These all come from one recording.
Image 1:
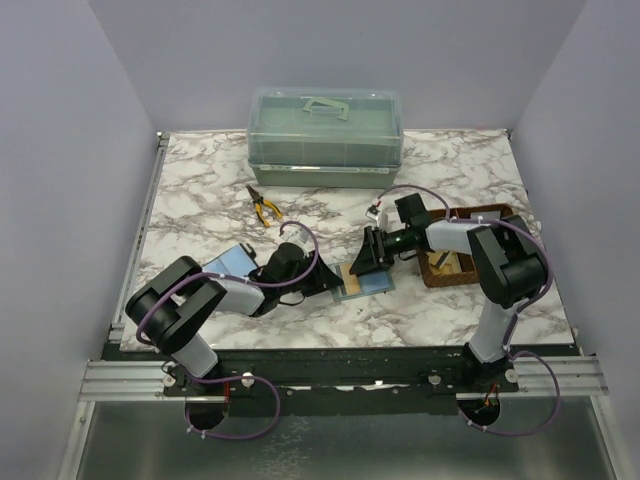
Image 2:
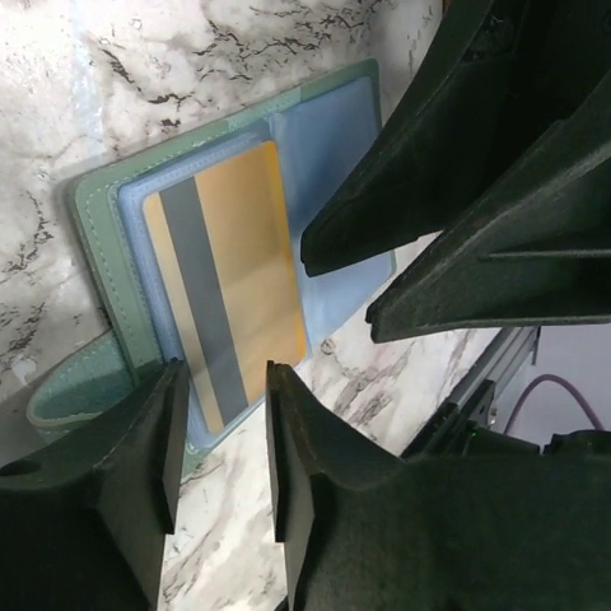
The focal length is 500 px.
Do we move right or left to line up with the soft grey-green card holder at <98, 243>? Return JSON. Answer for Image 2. {"answer": "left"}
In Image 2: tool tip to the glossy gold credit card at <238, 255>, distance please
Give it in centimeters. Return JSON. {"answer_cm": 3.8}
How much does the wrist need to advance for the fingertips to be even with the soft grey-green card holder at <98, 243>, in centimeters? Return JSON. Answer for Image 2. {"answer_cm": 1.2}
